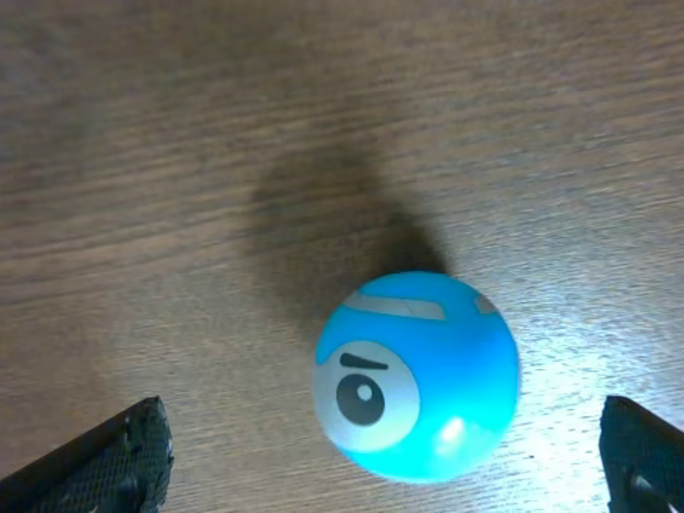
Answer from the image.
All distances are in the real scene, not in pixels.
what is distance between the spot at (x=493, y=168) and the spot at (x=453, y=287)
Roughly is fine. Write numbers in words.
=> two inches
Judge whether the spot at (x=174, y=398) lies more than 3 inches away from the camera. (yes/no)
=> yes
How long would a straight line from the spot at (x=485, y=218) to the spot at (x=2, y=151) be? Roughly is fine. Write numbers in words.
=> six inches
Which is more close to camera, the spot at (x=53, y=151) or the spot at (x=453, y=287)?
=> the spot at (x=453, y=287)
Determine whether the spot at (x=485, y=218) is positioned at a distance of less than 3 inches from the camera. (yes/no)
=> no
